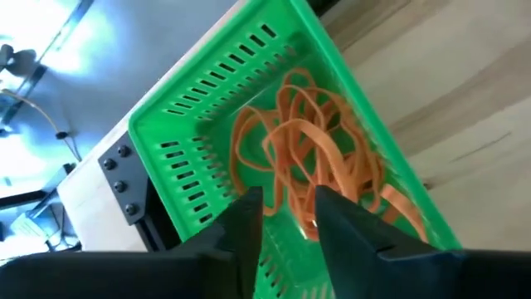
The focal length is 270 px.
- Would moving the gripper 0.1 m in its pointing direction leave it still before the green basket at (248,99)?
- No
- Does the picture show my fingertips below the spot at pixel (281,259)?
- No.
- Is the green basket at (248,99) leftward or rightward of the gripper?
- My answer: left.
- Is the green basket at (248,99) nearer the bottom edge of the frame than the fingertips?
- No.
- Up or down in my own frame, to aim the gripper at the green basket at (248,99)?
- It's up in the gripper's frame.
